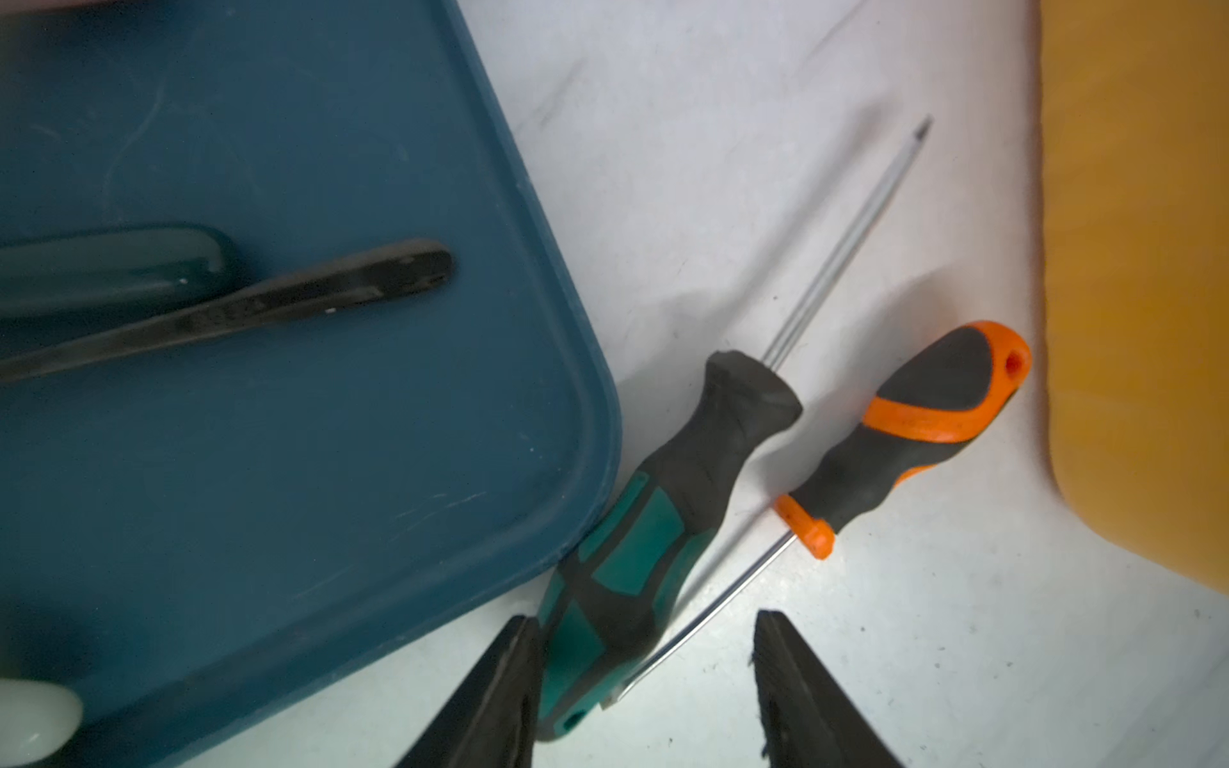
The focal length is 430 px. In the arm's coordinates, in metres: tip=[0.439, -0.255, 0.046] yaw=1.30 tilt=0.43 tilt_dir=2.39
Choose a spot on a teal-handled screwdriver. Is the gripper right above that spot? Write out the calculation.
Teal-handled screwdriver: at (616, 582)
Where the gripper would land: (635, 629)
Offset right in the image ≈ -0.005 m
Offset up in the image ≈ 0.010 m
Image right, in the arm's axes = (cos(yaw), sin(yaw)) = (cos(1.30), sin(1.30)) = (0.267, 0.964)
Image up, in the arm's axes = (-sin(yaw), cos(yaw)) = (-0.964, 0.267)
Move = offset right × image right + offset up × image up = -0.005 × (0.267, 0.964) + 0.010 × (-0.964, 0.267) = (-0.011, -0.002) m
Goal = tip + move = (0.439, -0.255) + (-0.011, -0.002) = (0.428, -0.257) m
Distance to move = √((-0.011)² + (-0.002)²) = 0.011 m
Lined up (within 0.02 m)? 0.011 < 0.02, so yes
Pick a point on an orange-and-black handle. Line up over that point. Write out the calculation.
Orange-and-black handle: at (949, 390)
Where the gripper would land: (635, 629)
Offset right in the image ≈ 0.083 m
Offset up in the image ≈ 0.047 m
Image right, in the arm's axes = (cos(yaw), sin(yaw)) = (cos(1.30), sin(1.30)) = (0.267, 0.964)
Image up, in the arm's axes = (-sin(yaw), cos(yaw)) = (-0.964, 0.267)
Move = offset right × image right + offset up × image up = 0.083 × (0.267, 0.964) + 0.047 × (-0.964, 0.267) = (-0.023, 0.093) m
Goal = tip + move = (0.439, -0.255) + (-0.023, 0.093) = (0.416, -0.162) m
Distance to move = √((-0.023)² + 0.093²) = 0.096 m
Lined up before the move (within 0.02 m)? 0.096 ≥ 0.02, so no
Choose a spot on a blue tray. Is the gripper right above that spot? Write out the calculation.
Blue tray: at (271, 497)
Where the gripper would land: (635, 629)
Offset right in the image ≈ -0.083 m
Offset up in the image ≈ 0.026 m
Image right, in the arm's axes = (cos(yaw), sin(yaw)) = (cos(1.30), sin(1.30)) = (0.267, 0.964)
Image up, in the arm's axes = (-sin(yaw), cos(yaw)) = (-0.964, 0.267)
Move = offset right × image right + offset up × image up = -0.083 × (0.267, 0.964) + 0.026 × (-0.964, 0.267) = (-0.047, -0.073) m
Goal = tip + move = (0.439, -0.255) + (-0.047, -0.073) = (0.392, -0.328) m
Distance to move = √((-0.047)² + (-0.073)²) = 0.087 m
Lined up (within 0.02 m)? 0.087 ≥ 0.02, so no
